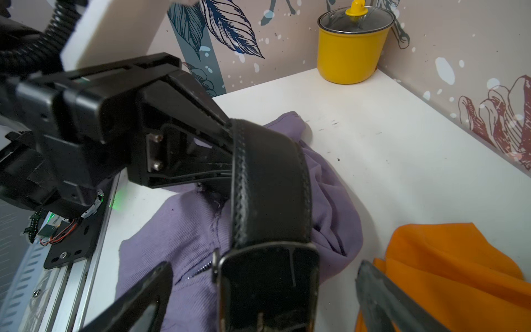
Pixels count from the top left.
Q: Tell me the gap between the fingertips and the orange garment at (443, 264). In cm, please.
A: 26.2
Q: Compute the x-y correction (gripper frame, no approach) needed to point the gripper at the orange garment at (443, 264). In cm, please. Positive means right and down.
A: (21.7, 11.5)
